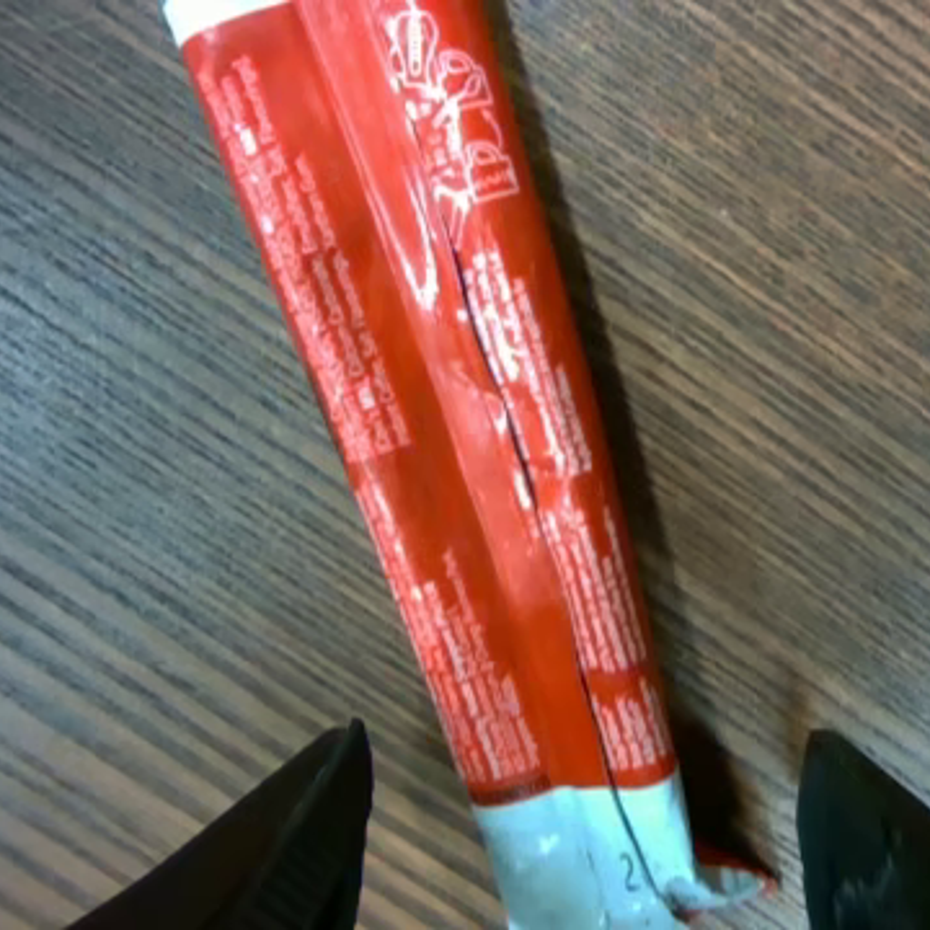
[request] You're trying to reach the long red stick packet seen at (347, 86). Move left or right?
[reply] left
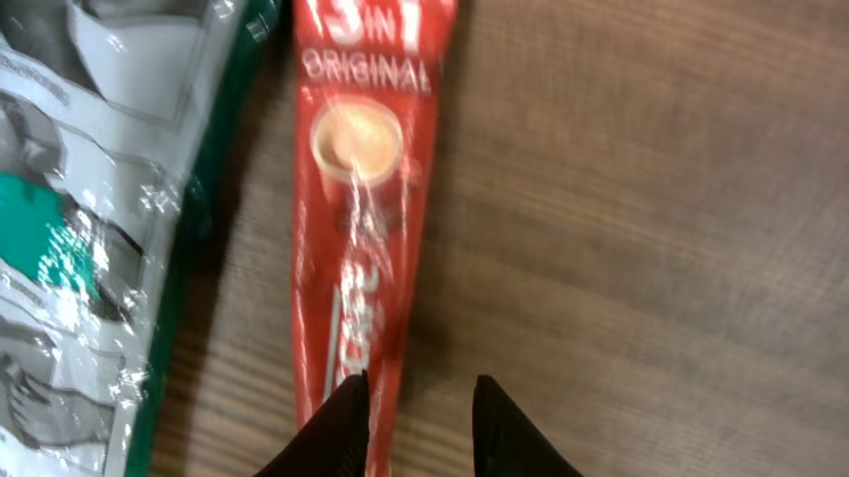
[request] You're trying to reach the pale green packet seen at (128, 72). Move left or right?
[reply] left
